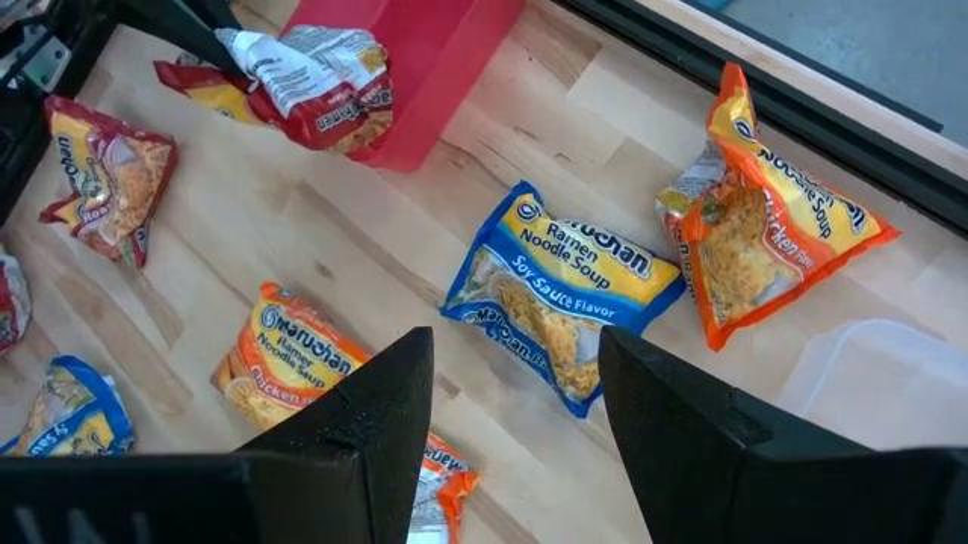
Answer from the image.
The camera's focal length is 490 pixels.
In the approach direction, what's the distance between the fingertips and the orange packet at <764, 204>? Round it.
6 in more.
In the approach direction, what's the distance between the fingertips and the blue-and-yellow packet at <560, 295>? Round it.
7 in more.
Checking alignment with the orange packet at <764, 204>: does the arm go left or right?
The orange packet at <764, 204>? right.
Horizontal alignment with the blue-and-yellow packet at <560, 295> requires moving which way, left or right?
Looks like right.
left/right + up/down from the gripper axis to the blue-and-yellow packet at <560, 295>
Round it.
It's 2 in to the right and 3 in down.
